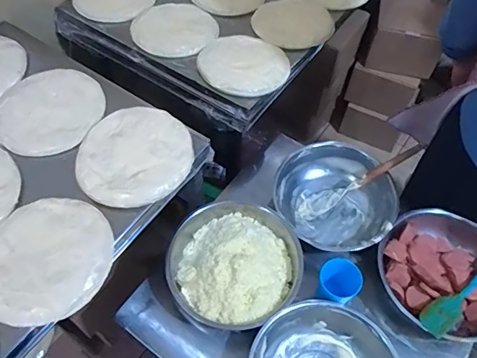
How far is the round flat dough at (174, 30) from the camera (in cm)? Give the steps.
Endpoints: (129, 29), (219, 29)
Actual size ≈ 22.4 cm
Size in pixels = 219 - 129 = 90 px
Focal length ≈ 440 px
Distance from the camera = focal length × actual size / size in pixels = 440 × 22.4 / 90 = 109.5 cm
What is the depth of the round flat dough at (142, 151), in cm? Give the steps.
Endpoints: (76, 157), (194, 157)
Actual size ≈ 21.8 cm
Size in pixels = 194 - 76 = 118 px
Distance from the camera = focal length × actual size / size in pixels = 440 × 21.8 / 118 = 81.3 cm
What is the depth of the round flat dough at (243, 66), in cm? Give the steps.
Endpoints: (197, 55), (288, 77)
Actual size ≈ 21.6 cm
Size in pixels = √((288 - 197)² + (77 - 55)²) = 94 px
Distance from the camera = focal length × actual size / size in pixels = 440 × 21.6 / 94 = 101.1 cm
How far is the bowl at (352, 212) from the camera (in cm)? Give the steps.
Endpoints: (273, 196), (398, 196)
Actual size ≈ 28.3 cm
Size in pixels = 398 - 273 = 125 px
Distance from the camera = focal length × actual size / size in pixels = 440 × 28.3 / 125 = 99.6 cm
